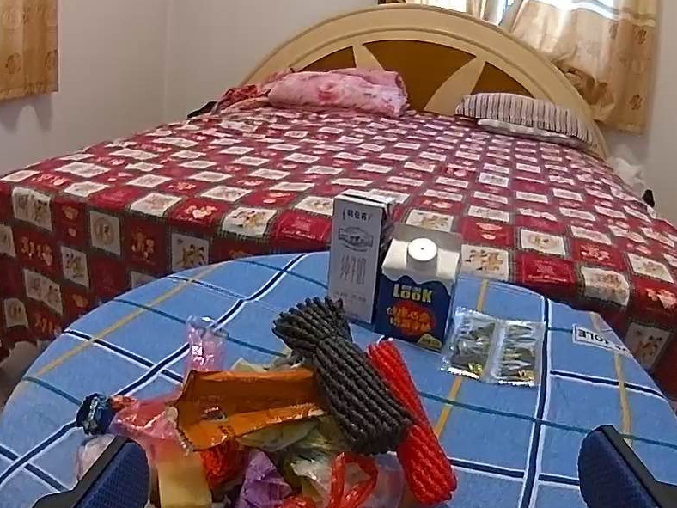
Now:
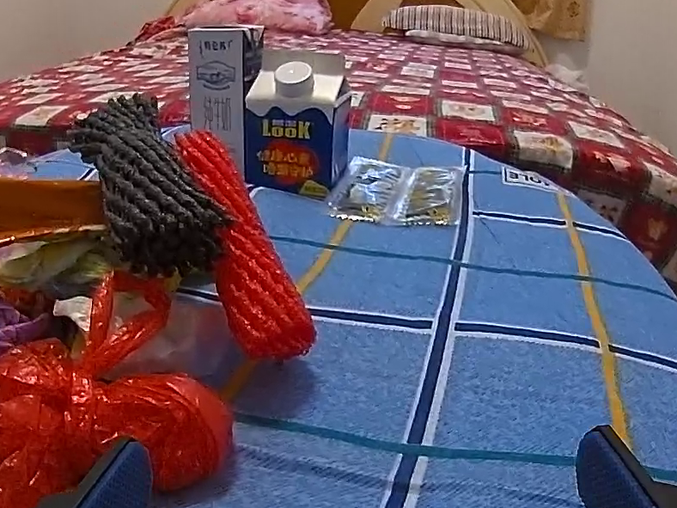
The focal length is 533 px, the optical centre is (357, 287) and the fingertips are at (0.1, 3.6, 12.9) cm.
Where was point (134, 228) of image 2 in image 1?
[364, 432]
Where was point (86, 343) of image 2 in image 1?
[330, 500]
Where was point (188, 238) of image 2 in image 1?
[393, 437]
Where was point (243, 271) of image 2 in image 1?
[419, 451]
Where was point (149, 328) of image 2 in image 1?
[368, 490]
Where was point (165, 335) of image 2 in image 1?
[375, 493]
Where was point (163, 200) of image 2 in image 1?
[379, 412]
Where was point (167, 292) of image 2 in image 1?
[374, 464]
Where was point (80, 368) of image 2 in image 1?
out of view
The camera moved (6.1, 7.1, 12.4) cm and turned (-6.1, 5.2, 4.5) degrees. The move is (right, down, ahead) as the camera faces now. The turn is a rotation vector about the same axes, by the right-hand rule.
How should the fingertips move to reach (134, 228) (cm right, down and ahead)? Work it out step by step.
In image 1: (364, 432)
Lens distortion: too large to triangulate
Estimated depth ≈ 18.0 cm
Right of the camera ≈ -8.1 cm
Down from the camera ≈ -2.1 cm
Offset = (right, down, depth) - fingertips = (-8.1, -2.1, 18.0) - (0.1, 3.6, 12.9) = (-8.2, -5.7, 5.1) cm
Is that point where the fingertips would close? no
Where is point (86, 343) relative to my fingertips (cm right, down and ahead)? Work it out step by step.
In image 1: (330, 500)
Lens distortion: too large to triangulate
Estimated depth ≈ 16.8 cm
Right of the camera ≈ -9.5 cm
Down from the camera ≈ 1.9 cm
Offset = (right, down, depth) - fingertips = (-9.5, 1.9, 16.8) - (0.1, 3.6, 12.9) = (-9.6, -1.7, 3.9) cm
Is that point where the fingertips would close? no
